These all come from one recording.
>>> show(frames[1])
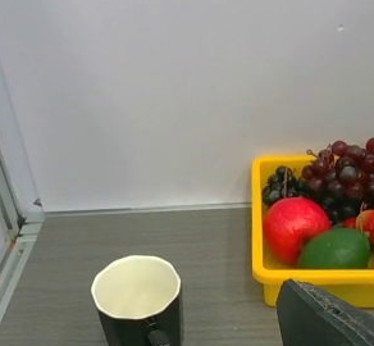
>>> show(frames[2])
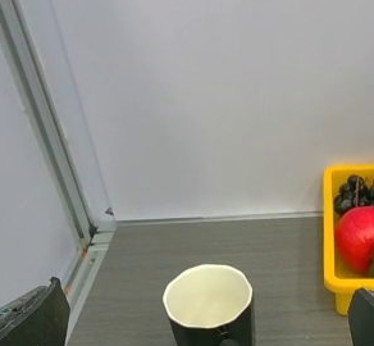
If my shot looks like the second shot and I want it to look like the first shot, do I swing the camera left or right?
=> right
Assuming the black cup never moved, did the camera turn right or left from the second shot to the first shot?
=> right
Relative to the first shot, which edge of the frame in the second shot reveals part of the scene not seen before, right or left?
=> left
